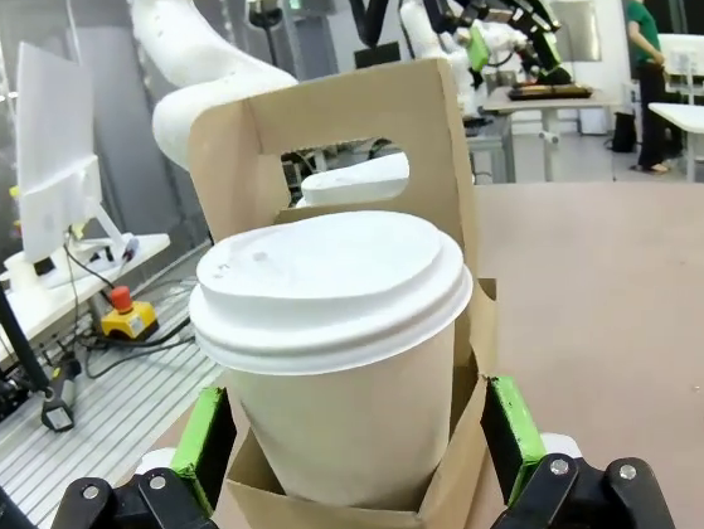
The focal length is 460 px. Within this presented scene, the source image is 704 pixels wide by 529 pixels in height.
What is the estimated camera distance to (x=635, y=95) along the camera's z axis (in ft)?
13.860

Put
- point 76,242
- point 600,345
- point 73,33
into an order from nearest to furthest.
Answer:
point 600,345
point 76,242
point 73,33

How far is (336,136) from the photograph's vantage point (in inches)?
6.74

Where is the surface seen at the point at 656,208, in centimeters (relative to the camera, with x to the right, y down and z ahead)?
(44.1, -8.3, 55.8)

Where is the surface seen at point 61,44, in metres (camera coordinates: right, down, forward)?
(-1.900, -1.476, 2.352)

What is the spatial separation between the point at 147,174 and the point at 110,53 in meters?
1.016

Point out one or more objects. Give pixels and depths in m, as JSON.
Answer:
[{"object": "brown cardboard carrier", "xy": [344, 129], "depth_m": 0.169}]

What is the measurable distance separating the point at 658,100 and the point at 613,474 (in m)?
4.490

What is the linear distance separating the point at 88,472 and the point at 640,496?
602 mm

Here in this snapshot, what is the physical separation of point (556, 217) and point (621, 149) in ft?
15.047

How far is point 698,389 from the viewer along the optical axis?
255mm

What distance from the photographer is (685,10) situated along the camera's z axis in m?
4.119

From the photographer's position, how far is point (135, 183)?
321.1cm

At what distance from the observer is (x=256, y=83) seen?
641 millimetres

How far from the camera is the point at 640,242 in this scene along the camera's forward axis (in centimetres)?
47.6

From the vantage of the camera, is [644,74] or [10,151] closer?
[10,151]

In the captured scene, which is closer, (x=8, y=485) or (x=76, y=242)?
(x=8, y=485)

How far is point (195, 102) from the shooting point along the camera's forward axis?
0.584m
